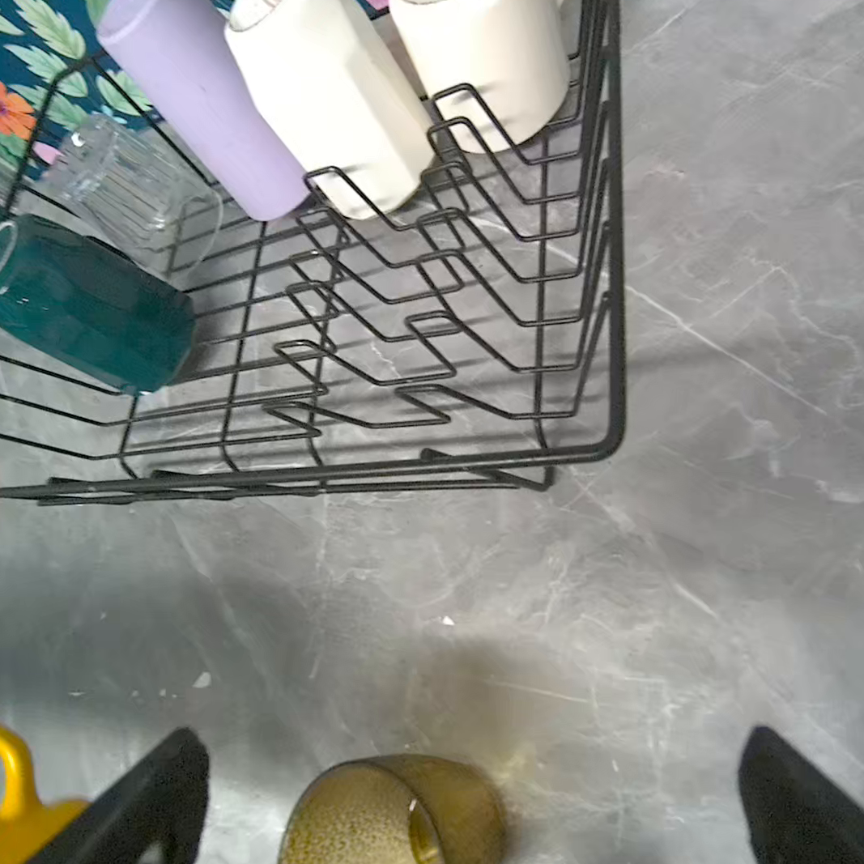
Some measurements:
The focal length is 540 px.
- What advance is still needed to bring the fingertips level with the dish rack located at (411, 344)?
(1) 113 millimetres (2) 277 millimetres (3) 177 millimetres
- 2
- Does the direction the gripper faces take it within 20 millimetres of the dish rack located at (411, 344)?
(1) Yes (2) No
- 2
